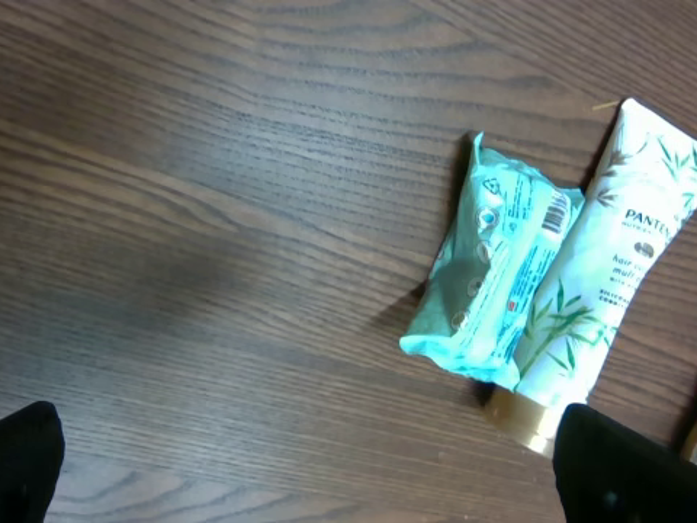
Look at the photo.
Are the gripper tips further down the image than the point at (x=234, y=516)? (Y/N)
N.
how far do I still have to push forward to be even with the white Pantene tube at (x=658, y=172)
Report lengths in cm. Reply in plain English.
About 20.1 cm along the axis.
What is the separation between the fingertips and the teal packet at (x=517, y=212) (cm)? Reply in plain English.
19.8 cm.
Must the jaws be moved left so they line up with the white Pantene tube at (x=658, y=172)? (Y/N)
N.
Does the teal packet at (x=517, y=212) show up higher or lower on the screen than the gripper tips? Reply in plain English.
In the image, the teal packet at (x=517, y=212) appears higher than the gripper tips.
